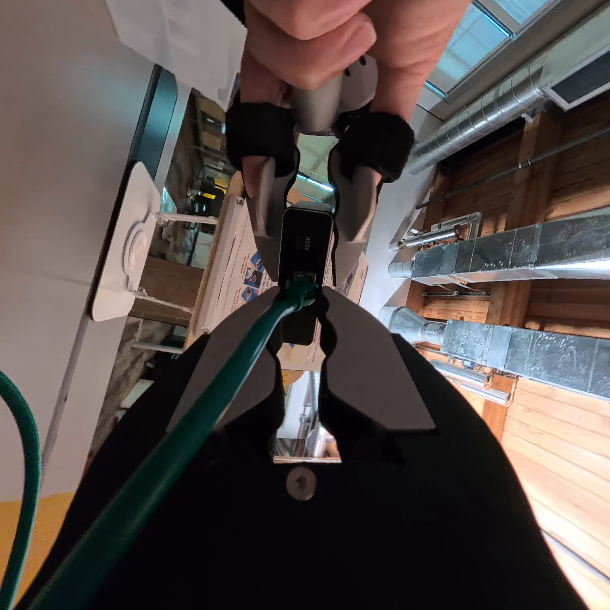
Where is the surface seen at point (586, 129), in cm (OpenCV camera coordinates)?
(243.7, -152.5, 221.9)

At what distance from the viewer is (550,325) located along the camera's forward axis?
2.137 m

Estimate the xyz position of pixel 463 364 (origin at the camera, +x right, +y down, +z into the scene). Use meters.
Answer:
(1.317, 0.499, 2.132)

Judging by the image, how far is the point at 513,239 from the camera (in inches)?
73.33

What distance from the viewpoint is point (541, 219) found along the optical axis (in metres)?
2.317

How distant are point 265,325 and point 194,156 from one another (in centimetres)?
519.1

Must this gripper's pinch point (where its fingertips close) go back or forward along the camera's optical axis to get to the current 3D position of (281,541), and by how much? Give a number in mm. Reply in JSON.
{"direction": "back", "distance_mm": 102}

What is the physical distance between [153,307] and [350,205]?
2.736 m

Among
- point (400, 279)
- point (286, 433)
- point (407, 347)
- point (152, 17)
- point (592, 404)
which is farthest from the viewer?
point (286, 433)

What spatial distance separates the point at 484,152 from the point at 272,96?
4088mm

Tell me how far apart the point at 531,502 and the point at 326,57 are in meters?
3.036

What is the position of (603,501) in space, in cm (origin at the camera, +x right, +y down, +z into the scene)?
(192.9, 126.9, 165.3)

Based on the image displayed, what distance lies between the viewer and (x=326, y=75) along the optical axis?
9.3 centimetres

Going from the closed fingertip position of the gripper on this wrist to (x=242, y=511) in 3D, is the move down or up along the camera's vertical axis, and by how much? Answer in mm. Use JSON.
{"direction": "down", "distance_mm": 44}

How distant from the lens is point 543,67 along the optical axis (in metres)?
1.855

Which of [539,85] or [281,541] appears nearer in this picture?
[281,541]

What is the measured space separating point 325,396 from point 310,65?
4.36 inches

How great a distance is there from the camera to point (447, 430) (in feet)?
0.208

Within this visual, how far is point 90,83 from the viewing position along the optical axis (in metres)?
0.219

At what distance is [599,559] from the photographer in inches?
63.94

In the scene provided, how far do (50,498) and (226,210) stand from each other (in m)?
0.353

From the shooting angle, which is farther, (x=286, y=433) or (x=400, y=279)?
(x=286, y=433)

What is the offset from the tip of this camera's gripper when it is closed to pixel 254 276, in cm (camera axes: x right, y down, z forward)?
(-7.8, -3.9, 26.3)

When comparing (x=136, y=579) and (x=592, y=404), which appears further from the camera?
(x=592, y=404)

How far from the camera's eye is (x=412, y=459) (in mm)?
57

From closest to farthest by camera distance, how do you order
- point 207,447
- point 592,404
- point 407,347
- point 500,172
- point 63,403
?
point 207,447, point 407,347, point 63,403, point 592,404, point 500,172

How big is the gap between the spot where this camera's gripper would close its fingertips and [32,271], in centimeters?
22.9
